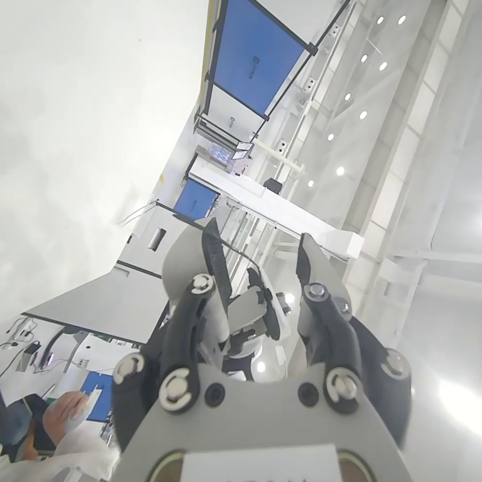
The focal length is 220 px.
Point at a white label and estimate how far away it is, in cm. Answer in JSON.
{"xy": [298, 463], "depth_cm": 4.7}
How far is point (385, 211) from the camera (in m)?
3.518
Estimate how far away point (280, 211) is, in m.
3.578
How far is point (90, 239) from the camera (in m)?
0.410
